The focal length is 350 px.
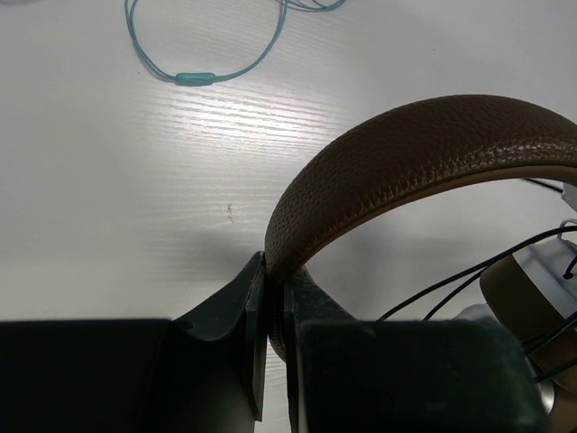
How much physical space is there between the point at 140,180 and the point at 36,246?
6.8 centimetres

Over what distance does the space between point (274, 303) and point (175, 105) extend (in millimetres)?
167

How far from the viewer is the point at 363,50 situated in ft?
0.953

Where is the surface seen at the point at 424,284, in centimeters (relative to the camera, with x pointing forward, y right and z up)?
(32.4, 12.2, -5.8)

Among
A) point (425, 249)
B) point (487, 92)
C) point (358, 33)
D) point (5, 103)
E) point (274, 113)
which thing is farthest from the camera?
point (487, 92)

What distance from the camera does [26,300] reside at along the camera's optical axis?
0.646 ft

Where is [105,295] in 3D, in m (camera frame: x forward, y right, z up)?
(0.214, -0.113, -0.045)

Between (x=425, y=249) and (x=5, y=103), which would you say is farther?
(x=425, y=249)

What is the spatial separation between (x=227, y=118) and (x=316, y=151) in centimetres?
7.3

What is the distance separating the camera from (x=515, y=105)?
9.4cm

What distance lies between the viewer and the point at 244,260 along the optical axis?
0.822 feet

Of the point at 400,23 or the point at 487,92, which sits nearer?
the point at 400,23

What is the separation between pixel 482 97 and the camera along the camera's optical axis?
0.098 metres

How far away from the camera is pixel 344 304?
287mm

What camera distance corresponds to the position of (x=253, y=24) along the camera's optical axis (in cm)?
25.0

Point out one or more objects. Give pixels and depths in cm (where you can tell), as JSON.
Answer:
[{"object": "thin black cable", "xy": [469, 280]}, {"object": "brown headband", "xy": [433, 143], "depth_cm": 9.0}]

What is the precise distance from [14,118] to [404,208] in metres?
0.284

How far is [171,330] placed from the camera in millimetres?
40
